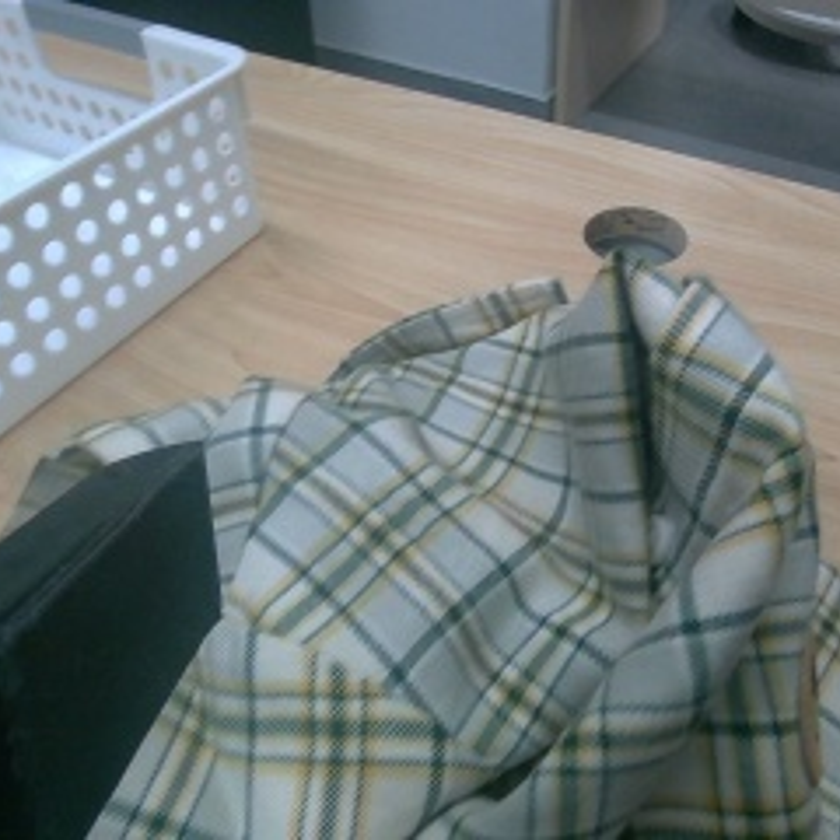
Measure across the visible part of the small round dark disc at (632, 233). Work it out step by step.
Physical span: about 4.9 cm
Opposite edges: (586, 227), (687, 241)
Span in pixels = sqrt((687 - 586)^2 + (241 - 227)^2) = 102 px
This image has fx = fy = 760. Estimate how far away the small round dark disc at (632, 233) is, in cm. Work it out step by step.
Distance from the camera = focal length * physical span / span in pixels = 760 * 4.9 / 102 = 36.5 cm
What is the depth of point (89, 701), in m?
0.067
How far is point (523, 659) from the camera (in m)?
0.149
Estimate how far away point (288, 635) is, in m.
0.144
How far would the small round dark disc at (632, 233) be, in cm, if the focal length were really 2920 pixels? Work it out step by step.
Distance from the camera = focal length * physical span / span in pixels = 2920 * 4.9 / 102 = 140.3 cm
